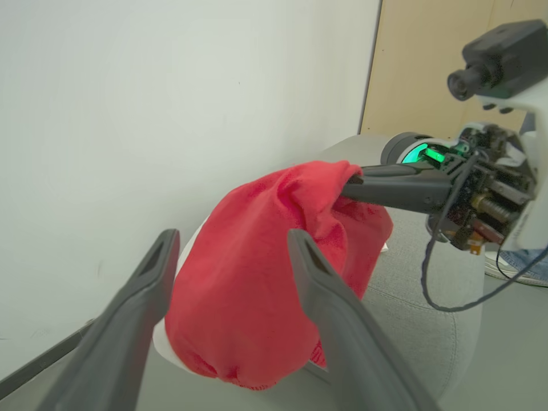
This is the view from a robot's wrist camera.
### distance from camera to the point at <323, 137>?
The distance from the camera to the point at <323, 137> comes out to 152.7 centimeters.

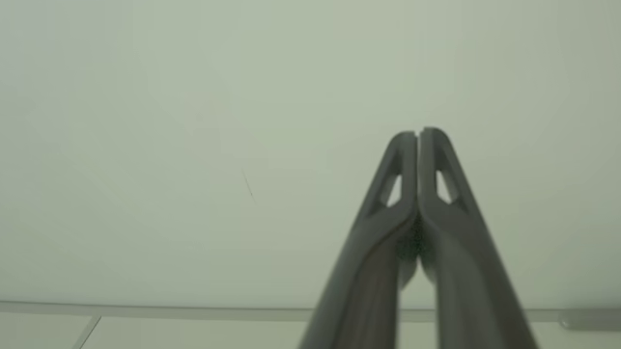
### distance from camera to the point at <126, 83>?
The distance from the camera to the point at <126, 83> comes out to 83.9 centimeters.

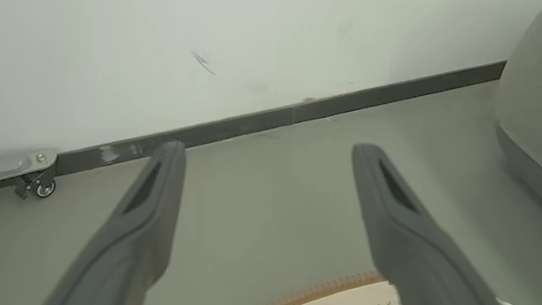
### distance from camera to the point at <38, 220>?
The distance from the camera to the point at <38, 220> comes out to 73.6 centimeters.

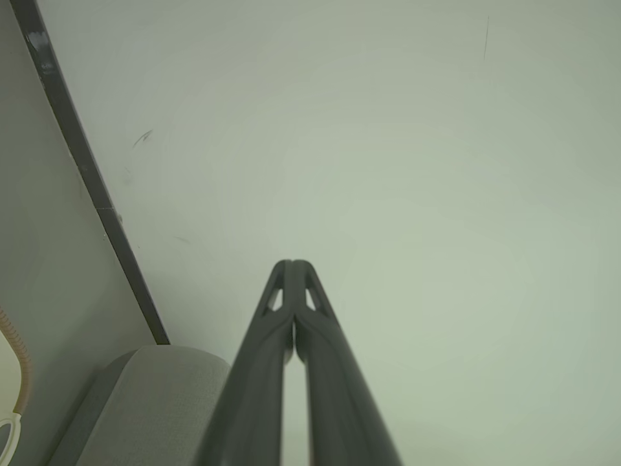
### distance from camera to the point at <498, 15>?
The distance from the camera to the point at <498, 15> comes out to 43.3 centimeters.

